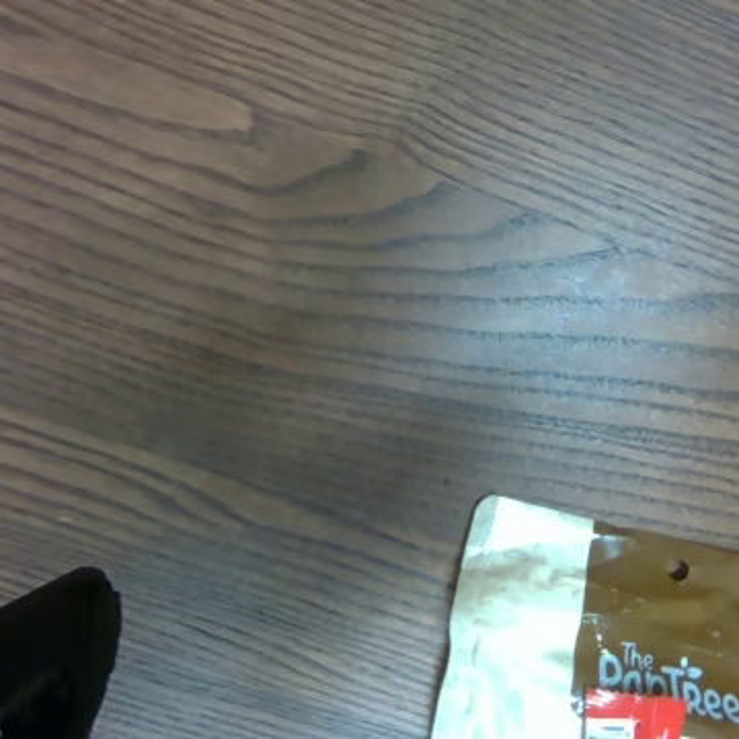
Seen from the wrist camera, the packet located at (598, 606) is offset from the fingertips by 50 mm right.
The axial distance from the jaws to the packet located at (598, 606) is 112 mm.
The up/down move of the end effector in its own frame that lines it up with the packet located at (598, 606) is 114 mm down.
